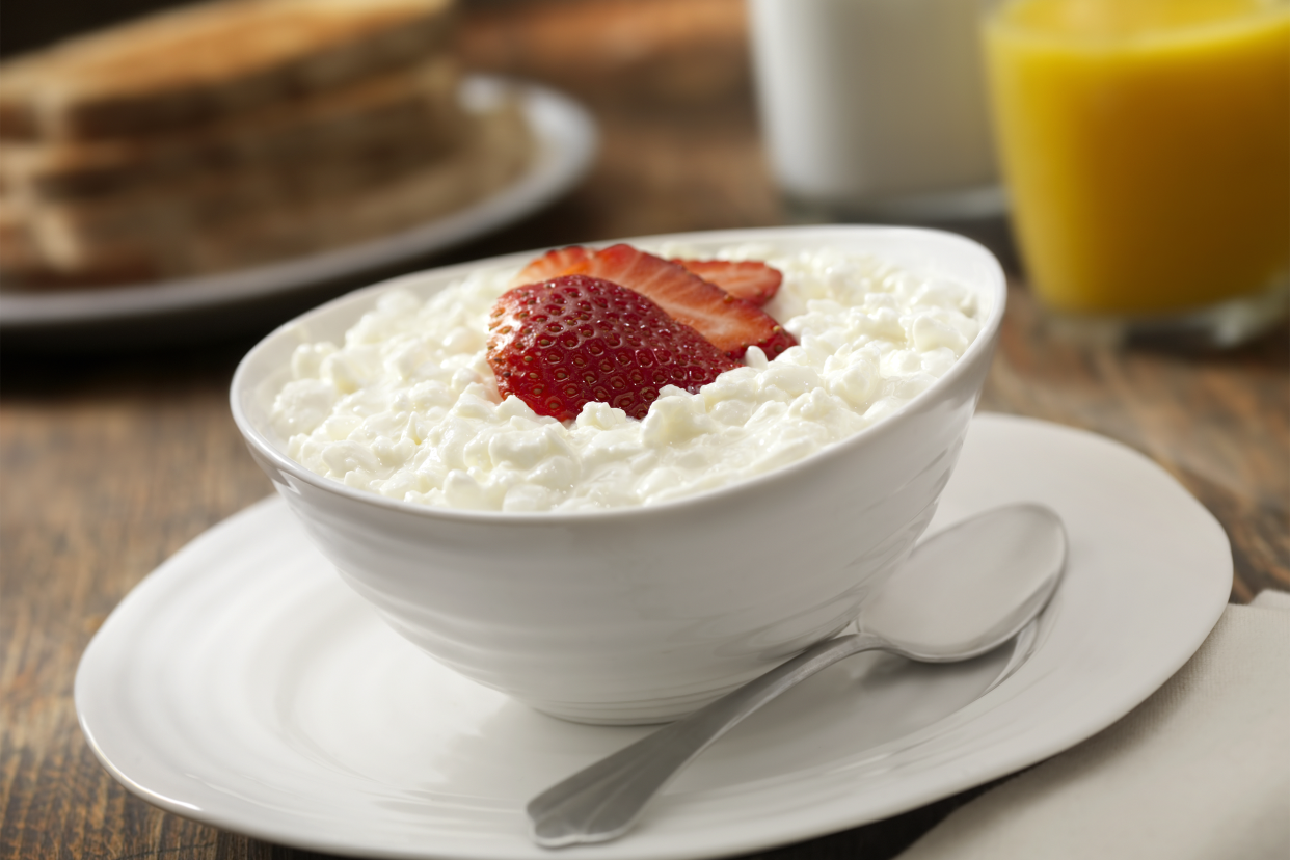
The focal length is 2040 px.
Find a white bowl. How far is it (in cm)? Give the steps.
Location: (645, 561)
Endpoints: (342, 574), (948, 477)
Size in pixels = sqrt((948 - 342)^2 + (574 - 477)^2) = 614 px
Actual size: about 9.7 cm
Distance from the camera = focal length * actual size / size in pixels = 2040 * 9.7 / 614 = 32.2 cm
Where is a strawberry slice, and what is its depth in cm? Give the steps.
Location: (677, 297)
Endpoints: (548, 252), (794, 343)
Size in pixels = sqrt((794 - 548)^2 + (343 - 252)^2) = 262 px
Actual size: about 4.7 cm
Distance from the camera = focal length * actual size / size in pixels = 2040 * 4.7 / 262 = 36.6 cm
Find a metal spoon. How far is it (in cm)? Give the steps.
Location: (899, 620)
Endpoints: (536, 833), (1062, 532)
Size in pixels = sqrt((1062 - 536)^2 + (833 - 532)^2) = 606 px
Actual size: about 10.4 cm
Distance from the camera = focal length * actual size / size in pixels = 2040 * 10.4 / 606 = 35.0 cm
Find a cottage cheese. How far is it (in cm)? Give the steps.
Location: (613, 458)
Endpoints: (277, 432), (979, 329)
Size in pixels = sqrt((979 - 277)^2 + (432 - 329)^2) = 710 px
Actual size: about 11.6 cm
Distance from the camera = focal length * actual size / size in pixels = 2040 * 11.6 / 710 = 33.3 cm
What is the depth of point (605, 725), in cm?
34.7
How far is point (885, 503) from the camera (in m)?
0.325
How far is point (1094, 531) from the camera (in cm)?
37.5
